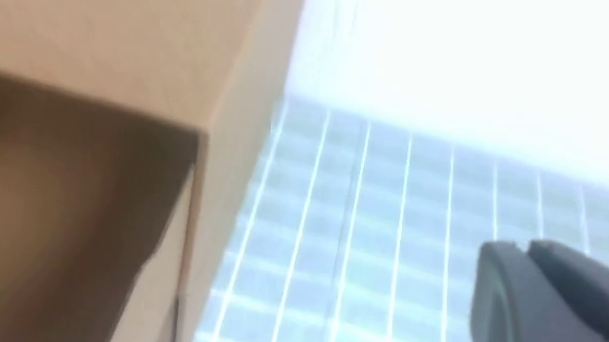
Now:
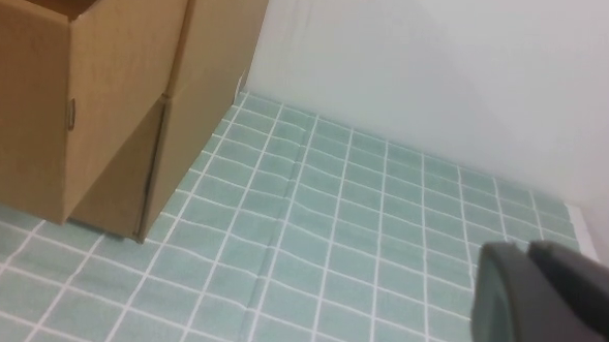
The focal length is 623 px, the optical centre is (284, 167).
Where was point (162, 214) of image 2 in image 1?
[197, 335]
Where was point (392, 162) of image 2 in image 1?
[459, 186]
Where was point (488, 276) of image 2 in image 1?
on the gripper
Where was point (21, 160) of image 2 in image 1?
out of view
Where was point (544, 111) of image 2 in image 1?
out of view
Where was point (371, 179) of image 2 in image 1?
[434, 223]
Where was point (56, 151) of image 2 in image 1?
out of view
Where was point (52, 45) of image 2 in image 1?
out of view
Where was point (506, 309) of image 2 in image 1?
on the gripper
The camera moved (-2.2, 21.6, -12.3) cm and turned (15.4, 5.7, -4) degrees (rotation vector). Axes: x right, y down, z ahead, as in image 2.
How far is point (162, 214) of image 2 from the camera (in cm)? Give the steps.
Match in image 1: (197, 335)
Lens distortion: small
Without the rotation = (197, 335) rotated by (-15.4, -5.7, 4) degrees = (98, 530)
Parallax in y = 530 - 214 = 316 px
Pixels from centre = 530 - 167 = 363 px
Depth = (focal length * move down - pixels from centre * move ahead) / parallax = (623 * 21.6 - 363 * (-12.3)) / 316 = (13456.8 - (-4464.9)) / 316 = 17921.7 / 316 = 56.7 cm
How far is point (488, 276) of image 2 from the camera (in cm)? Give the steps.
Match in image 1: it moves with the camera, so can't triangulate
Estimated depth ~ 11.0 cm
